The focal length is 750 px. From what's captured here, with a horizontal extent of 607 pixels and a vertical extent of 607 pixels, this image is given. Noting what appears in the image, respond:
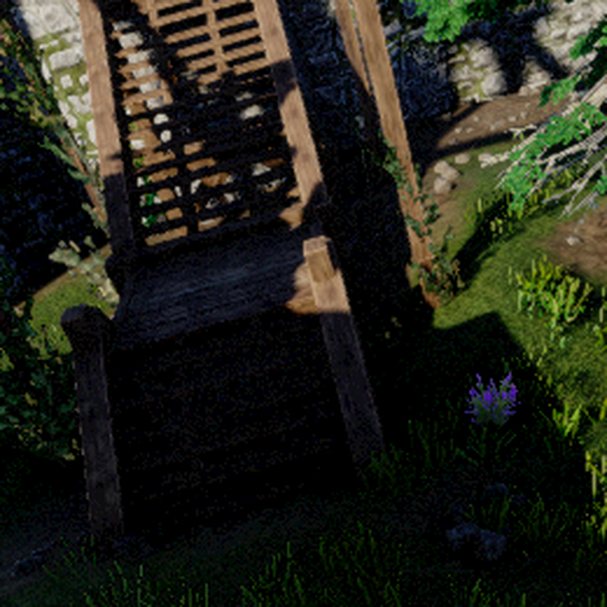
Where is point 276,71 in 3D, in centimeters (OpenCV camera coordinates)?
(-28, -359, 1354)

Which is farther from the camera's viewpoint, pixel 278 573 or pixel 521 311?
pixel 521 311

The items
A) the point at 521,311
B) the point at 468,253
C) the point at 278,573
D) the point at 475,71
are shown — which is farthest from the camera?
the point at 475,71

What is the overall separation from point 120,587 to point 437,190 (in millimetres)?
9760

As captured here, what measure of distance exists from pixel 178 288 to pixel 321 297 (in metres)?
2.69

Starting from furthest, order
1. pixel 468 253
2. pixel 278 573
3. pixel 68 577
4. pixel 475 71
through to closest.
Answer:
pixel 475 71 > pixel 468 253 > pixel 68 577 > pixel 278 573

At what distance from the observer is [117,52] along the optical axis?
49.0 feet

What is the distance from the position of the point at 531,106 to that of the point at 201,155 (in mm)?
8815

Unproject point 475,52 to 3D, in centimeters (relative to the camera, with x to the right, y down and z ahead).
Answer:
(468, -636, 2105)

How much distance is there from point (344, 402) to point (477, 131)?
36.3 feet

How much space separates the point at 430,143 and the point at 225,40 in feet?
18.2

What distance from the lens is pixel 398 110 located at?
32.2 feet

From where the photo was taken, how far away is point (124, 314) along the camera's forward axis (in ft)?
35.5

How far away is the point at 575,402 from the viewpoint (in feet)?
27.8

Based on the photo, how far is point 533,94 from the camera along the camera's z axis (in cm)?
1908

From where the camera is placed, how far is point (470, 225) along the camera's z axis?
1239cm

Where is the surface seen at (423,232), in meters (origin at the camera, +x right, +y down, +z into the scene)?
(1.69, -0.90, 10.46)

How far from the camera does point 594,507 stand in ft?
21.0

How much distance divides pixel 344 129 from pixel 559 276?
10600 millimetres

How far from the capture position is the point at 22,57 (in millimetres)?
15402

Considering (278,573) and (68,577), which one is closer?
(278,573)

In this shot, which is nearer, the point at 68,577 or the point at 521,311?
the point at 68,577

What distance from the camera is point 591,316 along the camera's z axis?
9.89m
